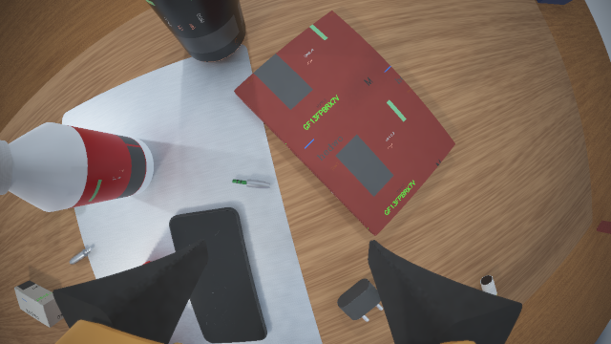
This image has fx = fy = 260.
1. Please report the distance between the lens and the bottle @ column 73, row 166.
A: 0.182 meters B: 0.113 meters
B
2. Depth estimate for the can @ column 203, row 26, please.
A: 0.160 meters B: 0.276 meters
A
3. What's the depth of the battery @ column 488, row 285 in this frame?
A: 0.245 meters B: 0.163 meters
A
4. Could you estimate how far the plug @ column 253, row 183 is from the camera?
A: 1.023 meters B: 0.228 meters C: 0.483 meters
B
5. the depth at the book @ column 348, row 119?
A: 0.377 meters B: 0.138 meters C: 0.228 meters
C
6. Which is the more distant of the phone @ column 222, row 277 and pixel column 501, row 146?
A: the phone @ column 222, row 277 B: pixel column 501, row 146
B
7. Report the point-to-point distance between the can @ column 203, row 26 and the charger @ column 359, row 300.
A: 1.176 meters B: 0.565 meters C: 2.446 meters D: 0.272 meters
D
